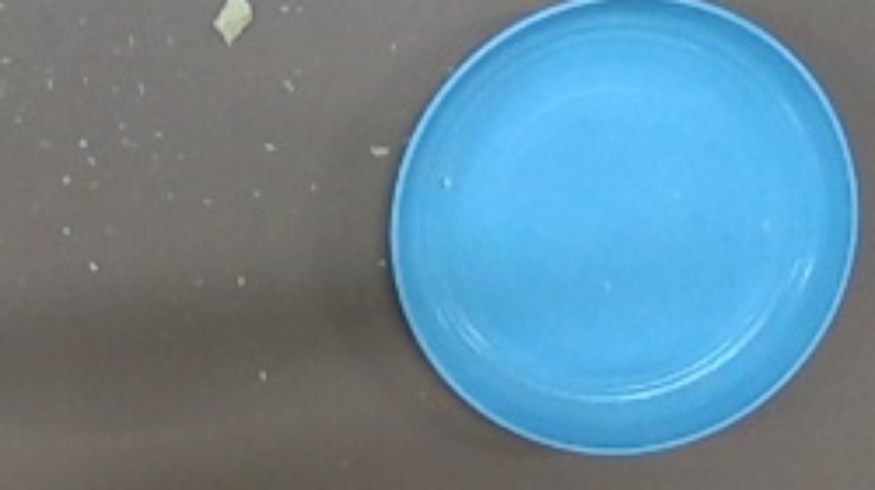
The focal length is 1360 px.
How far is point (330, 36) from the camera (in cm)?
57.6
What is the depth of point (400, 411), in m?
0.61
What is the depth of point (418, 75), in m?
0.58
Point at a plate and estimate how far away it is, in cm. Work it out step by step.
Pixel: (631, 190)
Edges: (393, 224), (855, 224)
Size in pixels = 855 − 393 = 462 px
Actual size ≈ 19.8 cm
Depth = focal length × actual size / size in pixels = 1360 × 19.8 / 462 = 58.3 cm
